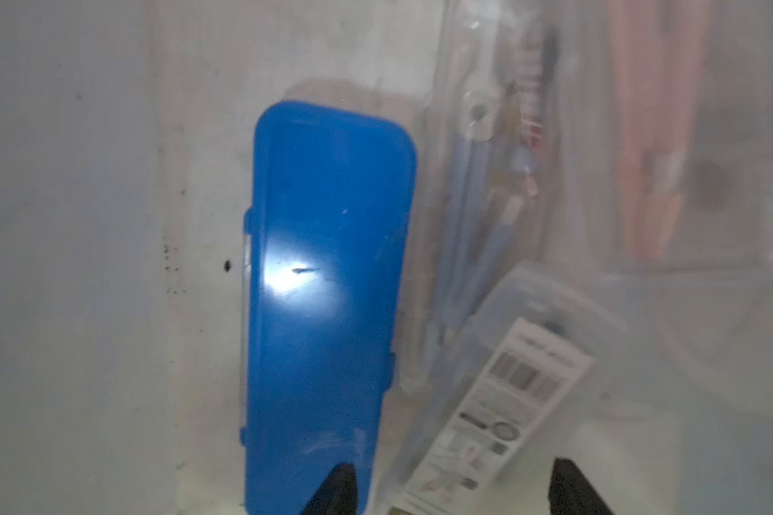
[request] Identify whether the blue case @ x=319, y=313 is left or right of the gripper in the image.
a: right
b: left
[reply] b
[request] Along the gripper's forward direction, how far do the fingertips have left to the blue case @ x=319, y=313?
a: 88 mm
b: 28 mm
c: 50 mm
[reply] c
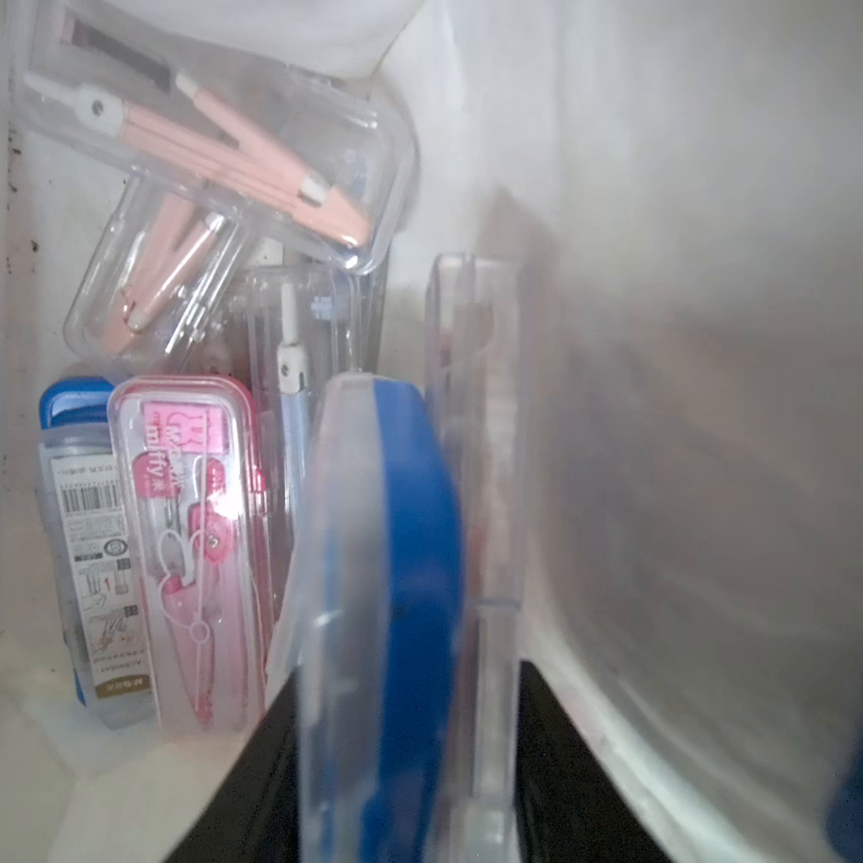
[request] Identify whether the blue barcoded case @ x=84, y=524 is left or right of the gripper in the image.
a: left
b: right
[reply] a
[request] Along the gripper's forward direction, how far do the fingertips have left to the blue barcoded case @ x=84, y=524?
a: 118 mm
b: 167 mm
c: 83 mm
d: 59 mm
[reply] c
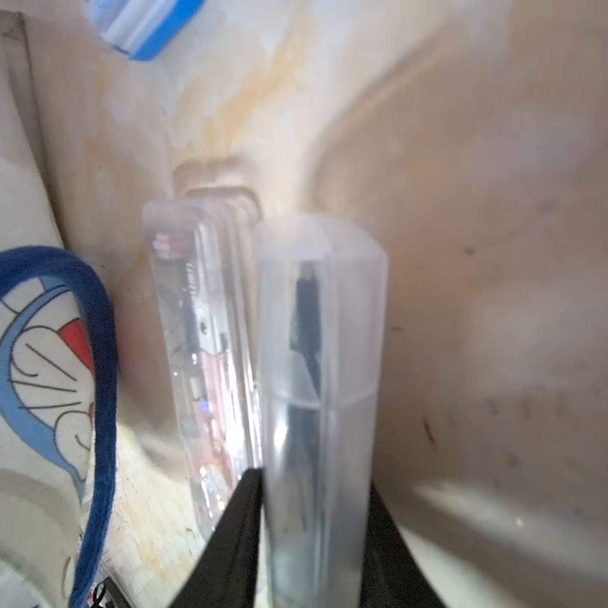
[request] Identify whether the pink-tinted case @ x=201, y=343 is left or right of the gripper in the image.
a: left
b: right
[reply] a
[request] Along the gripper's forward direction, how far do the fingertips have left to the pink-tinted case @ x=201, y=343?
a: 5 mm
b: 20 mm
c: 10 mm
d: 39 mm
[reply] d
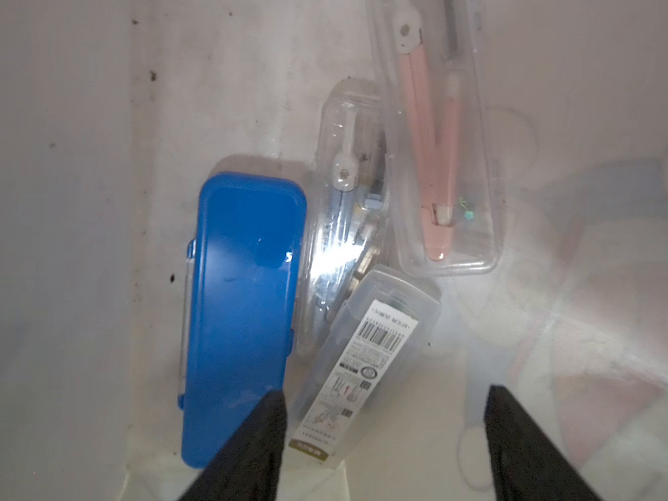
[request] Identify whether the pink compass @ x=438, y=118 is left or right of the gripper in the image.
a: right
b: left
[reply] a
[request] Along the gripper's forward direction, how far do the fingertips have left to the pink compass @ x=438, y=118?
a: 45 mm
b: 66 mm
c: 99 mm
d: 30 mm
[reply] c
